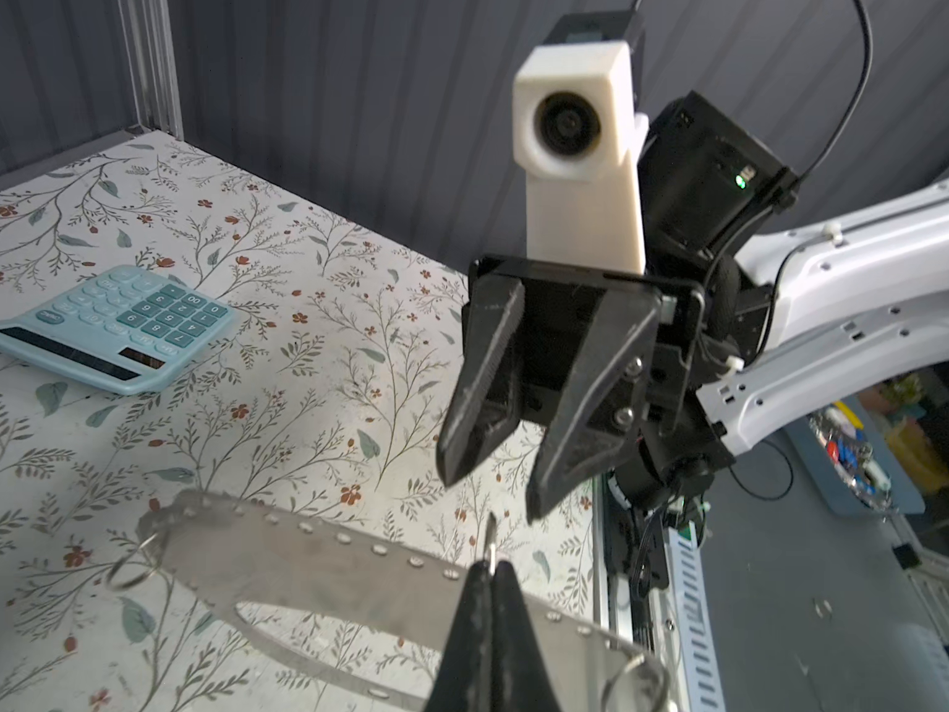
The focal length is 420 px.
Tell me the distance from the viewpoint to the calculator at column 119, row 334.
1. 14.3 in 2. 9.8 in 3. 21.1 in 4. 6.6 in
Answer: 1. 14.3 in
Operator question: is the calculator at column 119, row 334 to the gripper's left in this view?
1. Yes 2. No
Answer: 1. Yes
